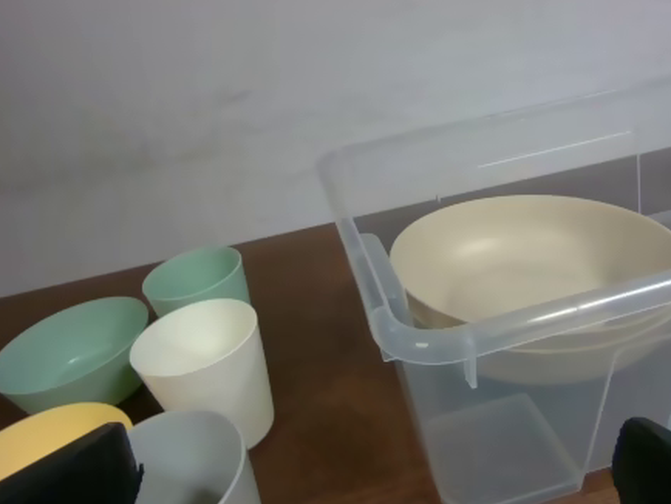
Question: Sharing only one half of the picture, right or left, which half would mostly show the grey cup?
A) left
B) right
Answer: A

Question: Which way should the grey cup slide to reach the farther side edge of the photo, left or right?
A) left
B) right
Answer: B

